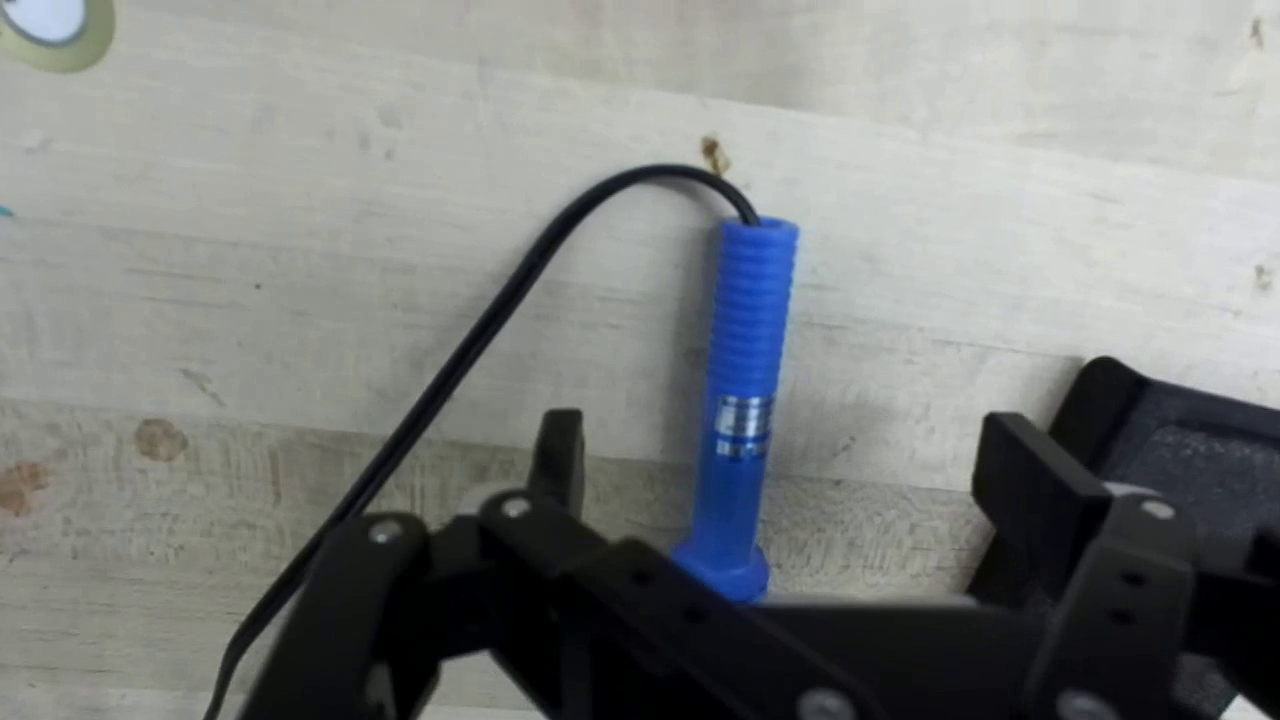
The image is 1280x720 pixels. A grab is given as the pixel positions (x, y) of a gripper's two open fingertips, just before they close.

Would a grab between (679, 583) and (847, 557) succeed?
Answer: No

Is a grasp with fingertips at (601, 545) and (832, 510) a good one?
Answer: Yes

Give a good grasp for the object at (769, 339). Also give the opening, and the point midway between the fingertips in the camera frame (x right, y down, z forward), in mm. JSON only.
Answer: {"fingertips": [[651, 393], [815, 382]], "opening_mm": 41, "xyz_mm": [22, 7, 182]}

